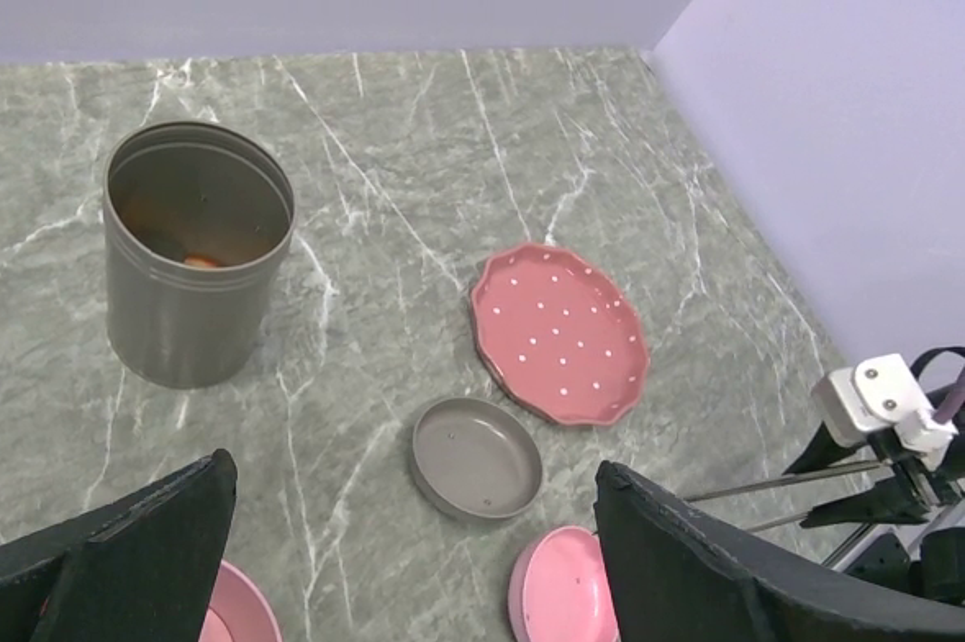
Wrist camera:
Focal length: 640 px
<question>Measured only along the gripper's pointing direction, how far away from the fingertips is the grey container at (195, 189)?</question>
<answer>28.7 centimeters along the approach axis.</answer>
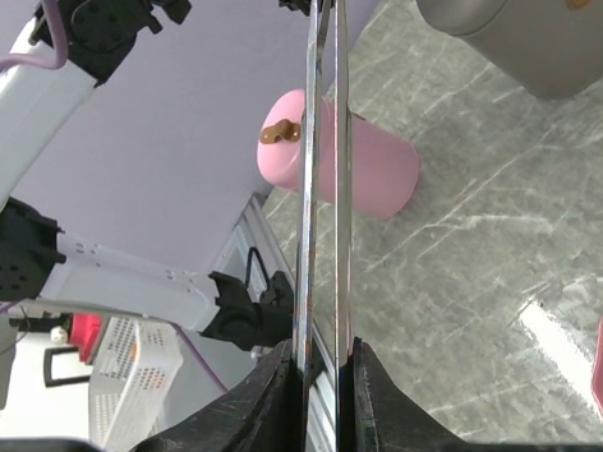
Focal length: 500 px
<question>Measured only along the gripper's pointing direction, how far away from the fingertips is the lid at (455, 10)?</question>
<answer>32.5 centimeters along the approach axis.</answer>
